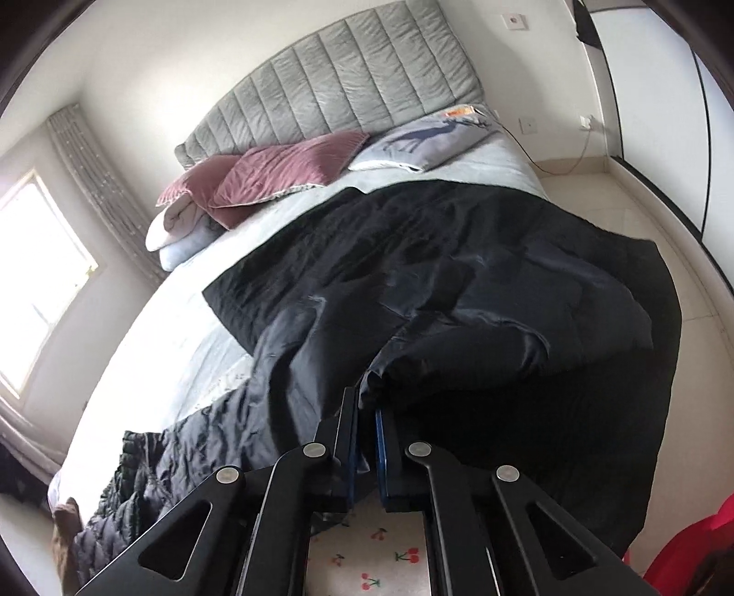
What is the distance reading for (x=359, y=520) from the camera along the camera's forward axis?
172 mm

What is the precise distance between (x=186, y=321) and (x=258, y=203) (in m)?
0.713

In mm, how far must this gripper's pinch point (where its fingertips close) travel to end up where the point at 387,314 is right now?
101

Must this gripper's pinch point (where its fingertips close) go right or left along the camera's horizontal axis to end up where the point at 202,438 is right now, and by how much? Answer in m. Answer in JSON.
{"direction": "left", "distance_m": 0.195}

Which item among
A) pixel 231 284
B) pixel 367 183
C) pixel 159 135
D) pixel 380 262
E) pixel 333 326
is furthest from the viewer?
pixel 159 135

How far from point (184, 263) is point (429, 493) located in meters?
1.547

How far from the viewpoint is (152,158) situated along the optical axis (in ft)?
4.472

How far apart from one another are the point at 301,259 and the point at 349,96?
3.400ft

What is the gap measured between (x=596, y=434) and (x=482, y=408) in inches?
3.17

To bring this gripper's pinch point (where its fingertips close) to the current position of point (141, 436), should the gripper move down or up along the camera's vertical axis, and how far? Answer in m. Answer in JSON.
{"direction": "down", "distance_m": 0.152}

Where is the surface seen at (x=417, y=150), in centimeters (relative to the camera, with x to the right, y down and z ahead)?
(12.0, -41.3, 58.2)

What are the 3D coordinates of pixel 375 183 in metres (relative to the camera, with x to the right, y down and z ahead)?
(0.019, -0.348, 0.652)

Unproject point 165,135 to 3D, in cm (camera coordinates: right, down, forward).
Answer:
(-137.4, -126.7, 121.8)

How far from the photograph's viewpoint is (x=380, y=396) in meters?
0.106

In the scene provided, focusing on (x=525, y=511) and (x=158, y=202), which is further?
(x=158, y=202)

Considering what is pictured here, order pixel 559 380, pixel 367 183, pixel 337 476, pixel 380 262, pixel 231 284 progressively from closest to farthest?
pixel 337 476 → pixel 559 380 → pixel 380 262 → pixel 231 284 → pixel 367 183

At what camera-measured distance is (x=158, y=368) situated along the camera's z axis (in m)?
0.557

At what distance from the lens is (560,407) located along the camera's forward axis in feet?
0.442

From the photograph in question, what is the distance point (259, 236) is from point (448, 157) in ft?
1.951

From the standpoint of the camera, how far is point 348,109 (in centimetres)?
97.7

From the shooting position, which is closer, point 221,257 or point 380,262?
point 380,262

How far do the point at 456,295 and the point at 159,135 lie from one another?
220.9 cm

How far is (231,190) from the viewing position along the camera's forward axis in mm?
1046

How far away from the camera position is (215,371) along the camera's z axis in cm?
42.5

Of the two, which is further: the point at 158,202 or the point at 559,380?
the point at 158,202

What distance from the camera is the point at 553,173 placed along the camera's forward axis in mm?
1013

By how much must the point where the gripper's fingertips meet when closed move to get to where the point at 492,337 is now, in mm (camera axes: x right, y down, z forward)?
(63, -28, 5)
